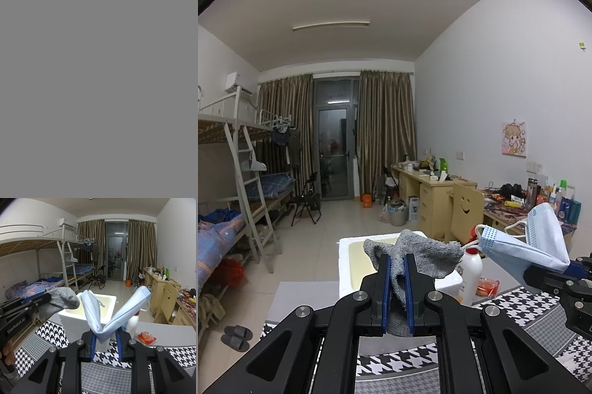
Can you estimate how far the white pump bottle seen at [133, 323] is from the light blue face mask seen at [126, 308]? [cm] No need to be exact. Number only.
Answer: 21
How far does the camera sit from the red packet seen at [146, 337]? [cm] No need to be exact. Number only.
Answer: 33
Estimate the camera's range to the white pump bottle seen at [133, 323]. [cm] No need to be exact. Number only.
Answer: 28
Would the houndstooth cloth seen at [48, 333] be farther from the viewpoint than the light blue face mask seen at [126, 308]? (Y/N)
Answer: Y.
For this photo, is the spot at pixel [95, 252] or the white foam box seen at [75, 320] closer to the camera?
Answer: white foam box seen at [75, 320]
